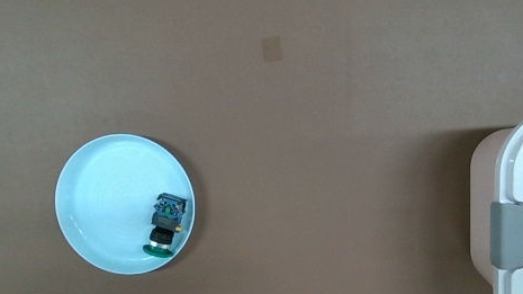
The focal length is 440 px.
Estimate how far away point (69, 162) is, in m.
0.56
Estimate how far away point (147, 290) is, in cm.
60.0
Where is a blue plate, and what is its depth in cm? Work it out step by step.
Position in the image: (113, 180)
Endpoints: (55, 204), (195, 204)
Size in pixels = 195 - 55 = 140 px
True size ≈ 18.5 cm
Depth = focal length * true size / size in pixels = 440 * 18.5 / 140 = 58.1 cm
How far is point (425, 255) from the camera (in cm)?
57.5
